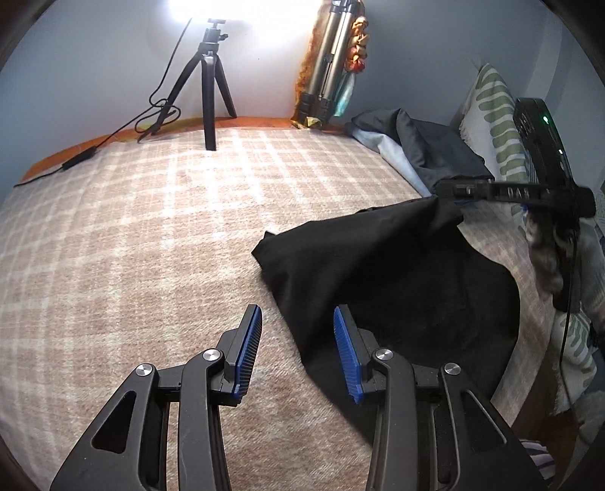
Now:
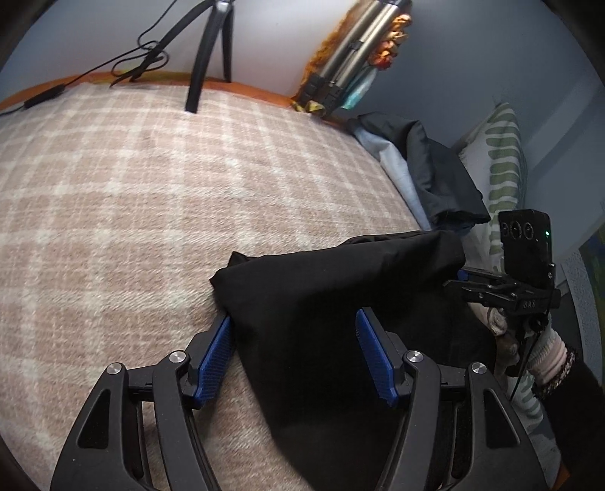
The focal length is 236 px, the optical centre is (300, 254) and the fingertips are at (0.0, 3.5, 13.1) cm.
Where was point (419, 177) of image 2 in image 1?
[412, 157]
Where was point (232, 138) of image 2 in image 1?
[249, 164]
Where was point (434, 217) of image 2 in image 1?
[432, 188]
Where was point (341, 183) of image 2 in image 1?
[344, 179]
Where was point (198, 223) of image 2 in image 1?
[236, 225]
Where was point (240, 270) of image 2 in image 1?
[270, 242]
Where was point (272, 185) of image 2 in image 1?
[287, 191]
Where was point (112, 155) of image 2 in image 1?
[160, 192]
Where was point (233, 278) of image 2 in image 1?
[266, 249]
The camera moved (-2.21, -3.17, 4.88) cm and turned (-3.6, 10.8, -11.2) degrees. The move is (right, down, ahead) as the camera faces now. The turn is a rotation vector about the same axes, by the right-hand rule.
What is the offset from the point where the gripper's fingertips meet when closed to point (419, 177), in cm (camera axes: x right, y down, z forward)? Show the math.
In image 1: (412, 157)
Lens distortion: too large to triangulate
Depth ≈ 27.2 cm
Right of the camera ≈ 15.8 cm
Down from the camera ≈ -10.2 cm
From the fingertips = (right, down, depth) − fingertips = (15.8, -10.2, 27.2) − (0.0, 3.5, 13.1) = (15.8, -13.7, 14.1) cm
Between the fingers? no
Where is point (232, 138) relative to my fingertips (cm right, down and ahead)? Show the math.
In image 1: (249, 164)
Lens distortion: too large to triangulate
Depth ≈ 19.8 cm
Right of the camera ≈ -6.4 cm
Down from the camera ≈ -11.0 cm
From the fingertips = (right, down, depth) − fingertips = (-6.4, -11.0, 19.8) − (0.0, 3.5, 13.1) = (-6.4, -14.5, 6.7) cm
Between the fingers? no
